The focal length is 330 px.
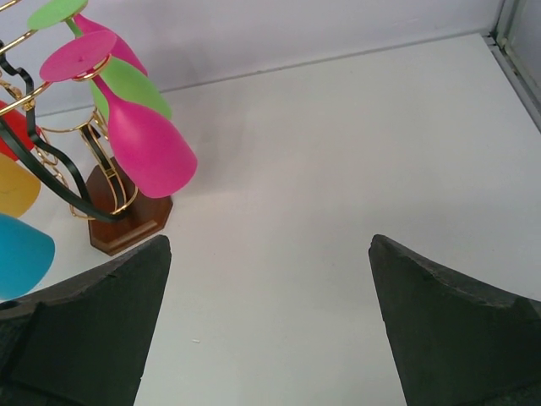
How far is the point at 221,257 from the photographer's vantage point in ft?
1.456

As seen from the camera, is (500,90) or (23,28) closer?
(500,90)

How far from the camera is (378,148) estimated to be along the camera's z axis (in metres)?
0.489

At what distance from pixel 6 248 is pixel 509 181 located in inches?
22.72

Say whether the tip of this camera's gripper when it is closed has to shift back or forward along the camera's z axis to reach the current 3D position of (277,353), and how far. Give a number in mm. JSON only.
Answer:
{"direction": "forward", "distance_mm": 206}

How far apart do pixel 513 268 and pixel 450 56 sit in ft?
1.305

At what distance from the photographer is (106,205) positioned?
1.765 ft

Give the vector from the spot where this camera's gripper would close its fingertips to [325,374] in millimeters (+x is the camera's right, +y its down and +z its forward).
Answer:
(54, 157, 183)

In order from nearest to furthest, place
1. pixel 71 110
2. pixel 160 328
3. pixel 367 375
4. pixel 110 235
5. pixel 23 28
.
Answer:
1. pixel 367 375
2. pixel 160 328
3. pixel 110 235
4. pixel 23 28
5. pixel 71 110

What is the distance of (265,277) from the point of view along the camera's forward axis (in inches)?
16.17

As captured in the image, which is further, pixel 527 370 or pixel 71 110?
pixel 71 110

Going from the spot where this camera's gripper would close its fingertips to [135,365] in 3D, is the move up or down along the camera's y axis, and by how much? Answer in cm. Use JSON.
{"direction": "down", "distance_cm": 3.8}

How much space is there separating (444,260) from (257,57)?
536mm

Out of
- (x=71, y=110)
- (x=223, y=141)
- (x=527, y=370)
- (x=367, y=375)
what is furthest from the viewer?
(x=71, y=110)

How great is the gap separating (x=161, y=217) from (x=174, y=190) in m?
0.115

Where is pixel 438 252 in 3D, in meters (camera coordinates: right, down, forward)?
(0.189, 0.057, 0.377)

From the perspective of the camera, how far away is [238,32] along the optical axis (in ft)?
2.123

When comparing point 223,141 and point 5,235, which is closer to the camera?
point 5,235

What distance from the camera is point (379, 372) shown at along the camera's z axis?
0.322 meters

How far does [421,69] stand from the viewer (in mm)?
568

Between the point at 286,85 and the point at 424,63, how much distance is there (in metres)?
0.248

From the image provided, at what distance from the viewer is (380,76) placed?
22.93 inches

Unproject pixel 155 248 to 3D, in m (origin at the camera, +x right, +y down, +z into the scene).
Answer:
(-0.046, 0.018, 0.129)

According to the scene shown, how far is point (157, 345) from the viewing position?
394 millimetres

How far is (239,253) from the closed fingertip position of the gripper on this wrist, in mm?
299

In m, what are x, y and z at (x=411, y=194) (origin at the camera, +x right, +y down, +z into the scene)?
(0.180, -0.010, 0.429)

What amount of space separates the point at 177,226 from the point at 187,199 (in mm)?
50
